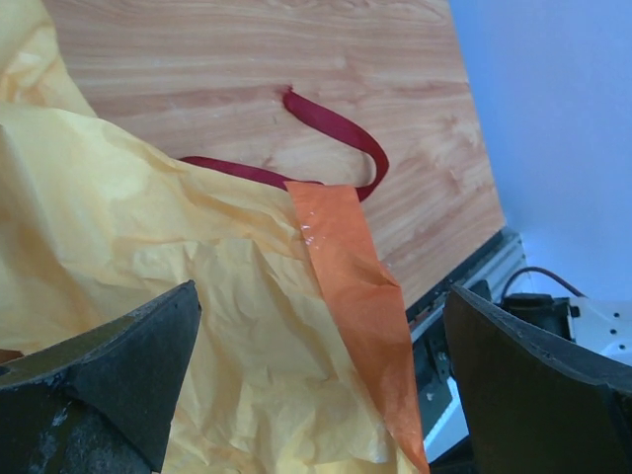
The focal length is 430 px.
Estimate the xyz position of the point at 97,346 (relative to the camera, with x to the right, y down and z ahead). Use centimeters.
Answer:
(-4.5, 2.3, 8.8)

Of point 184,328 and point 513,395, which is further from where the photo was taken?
point 184,328

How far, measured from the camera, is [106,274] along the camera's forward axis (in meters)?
0.164

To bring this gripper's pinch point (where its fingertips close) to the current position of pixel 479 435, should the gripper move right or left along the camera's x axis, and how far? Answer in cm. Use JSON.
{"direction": "right", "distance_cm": 4.2}

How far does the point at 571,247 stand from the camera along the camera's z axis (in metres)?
0.756

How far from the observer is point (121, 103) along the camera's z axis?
0.294 metres

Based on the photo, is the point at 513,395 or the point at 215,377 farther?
the point at 215,377

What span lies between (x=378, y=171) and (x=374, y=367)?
0.357 m

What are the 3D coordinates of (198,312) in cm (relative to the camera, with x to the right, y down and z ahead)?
(-4.1, 2.7, 15.0)

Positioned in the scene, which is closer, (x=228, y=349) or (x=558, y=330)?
(x=228, y=349)

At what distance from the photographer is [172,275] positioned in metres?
0.172

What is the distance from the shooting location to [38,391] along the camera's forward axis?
65mm

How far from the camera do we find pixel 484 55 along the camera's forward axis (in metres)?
0.755

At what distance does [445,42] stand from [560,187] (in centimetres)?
32.0

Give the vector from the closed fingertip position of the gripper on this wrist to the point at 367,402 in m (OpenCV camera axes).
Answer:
(0.018, 0.043, 0.010)

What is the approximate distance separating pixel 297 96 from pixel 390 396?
0.328 metres

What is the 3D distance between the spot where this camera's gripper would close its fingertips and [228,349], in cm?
5.1

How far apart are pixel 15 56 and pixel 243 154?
18.4 centimetres

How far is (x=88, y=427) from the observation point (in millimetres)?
79

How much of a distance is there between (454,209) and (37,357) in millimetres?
609

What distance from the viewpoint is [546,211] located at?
2.514 feet

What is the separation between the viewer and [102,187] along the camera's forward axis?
0.167m

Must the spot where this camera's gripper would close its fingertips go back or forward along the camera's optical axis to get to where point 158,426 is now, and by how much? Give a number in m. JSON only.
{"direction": "back", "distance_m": 0.036}

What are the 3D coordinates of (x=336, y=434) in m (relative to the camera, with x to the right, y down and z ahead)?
(0.008, 0.076, 0.163)

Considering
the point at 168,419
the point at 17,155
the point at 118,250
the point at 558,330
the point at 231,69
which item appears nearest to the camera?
the point at 168,419

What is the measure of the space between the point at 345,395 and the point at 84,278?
0.353 ft

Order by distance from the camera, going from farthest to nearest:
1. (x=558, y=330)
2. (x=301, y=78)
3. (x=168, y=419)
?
1. (x=558, y=330)
2. (x=301, y=78)
3. (x=168, y=419)
